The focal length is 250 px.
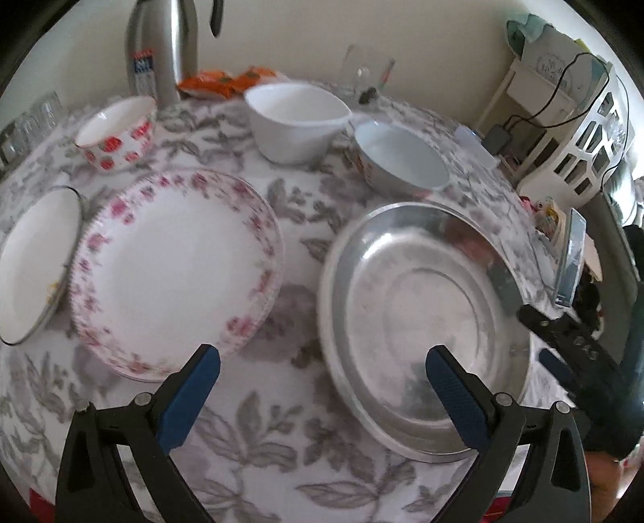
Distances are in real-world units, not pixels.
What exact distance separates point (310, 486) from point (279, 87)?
39.0cm

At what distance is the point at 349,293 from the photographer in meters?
0.198

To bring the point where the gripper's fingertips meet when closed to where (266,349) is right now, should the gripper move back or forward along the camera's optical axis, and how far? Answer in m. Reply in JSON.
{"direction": "forward", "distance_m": 0.034}

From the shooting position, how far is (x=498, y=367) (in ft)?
0.637

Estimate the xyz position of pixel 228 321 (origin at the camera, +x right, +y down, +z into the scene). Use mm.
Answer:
(-63, 31, 159)

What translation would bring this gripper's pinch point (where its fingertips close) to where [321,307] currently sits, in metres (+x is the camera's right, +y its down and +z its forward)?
(0.000, -0.015, 0.021)

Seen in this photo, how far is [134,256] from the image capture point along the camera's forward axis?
0.535 feet

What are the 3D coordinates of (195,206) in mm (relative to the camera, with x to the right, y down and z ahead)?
(-112, -63, 194)

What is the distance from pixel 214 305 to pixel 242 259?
4.1 centimetres

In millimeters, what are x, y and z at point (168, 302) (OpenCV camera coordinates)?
(-113, 19, 157)

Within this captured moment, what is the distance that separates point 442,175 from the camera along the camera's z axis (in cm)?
23.3

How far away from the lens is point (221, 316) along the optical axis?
0.529 feet

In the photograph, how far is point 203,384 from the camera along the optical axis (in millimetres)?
86

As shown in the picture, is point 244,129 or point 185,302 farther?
point 244,129

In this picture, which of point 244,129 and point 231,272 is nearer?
point 231,272

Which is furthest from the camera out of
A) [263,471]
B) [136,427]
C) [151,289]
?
[151,289]

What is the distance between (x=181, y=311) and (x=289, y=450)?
12.3 centimetres

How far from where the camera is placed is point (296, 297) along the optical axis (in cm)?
18.6

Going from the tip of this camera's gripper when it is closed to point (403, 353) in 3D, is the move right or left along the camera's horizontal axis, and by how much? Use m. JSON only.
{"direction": "right", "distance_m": 0.066}

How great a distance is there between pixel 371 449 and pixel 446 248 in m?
0.211

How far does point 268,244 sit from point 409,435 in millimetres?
178

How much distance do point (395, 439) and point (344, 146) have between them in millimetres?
315

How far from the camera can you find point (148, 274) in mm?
161

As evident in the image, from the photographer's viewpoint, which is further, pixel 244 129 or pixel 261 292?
pixel 244 129

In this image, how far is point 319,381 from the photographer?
16.2cm

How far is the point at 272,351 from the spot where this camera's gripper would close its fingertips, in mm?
51

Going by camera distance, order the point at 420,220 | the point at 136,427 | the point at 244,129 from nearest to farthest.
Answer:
1. the point at 136,427
2. the point at 420,220
3. the point at 244,129
